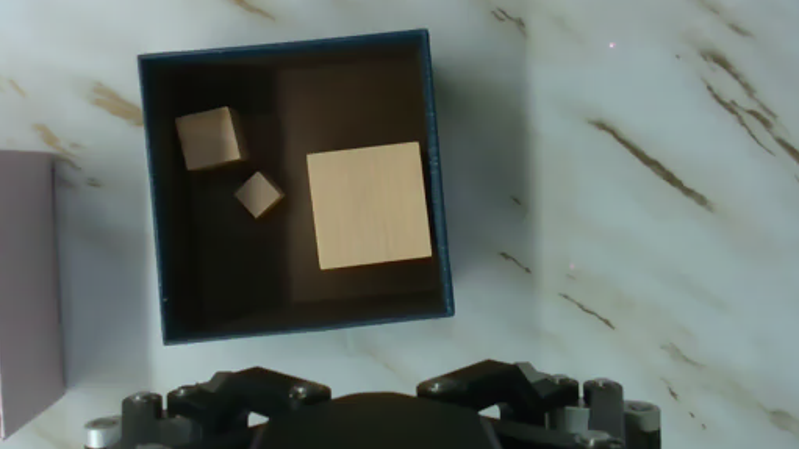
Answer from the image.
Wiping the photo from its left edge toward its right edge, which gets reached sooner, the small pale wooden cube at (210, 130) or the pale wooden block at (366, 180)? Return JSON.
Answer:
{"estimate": "the small pale wooden cube"}
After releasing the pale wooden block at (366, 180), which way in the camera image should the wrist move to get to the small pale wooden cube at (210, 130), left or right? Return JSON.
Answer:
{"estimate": "left"}
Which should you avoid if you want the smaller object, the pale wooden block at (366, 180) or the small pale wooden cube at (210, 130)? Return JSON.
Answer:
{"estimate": "the pale wooden block"}
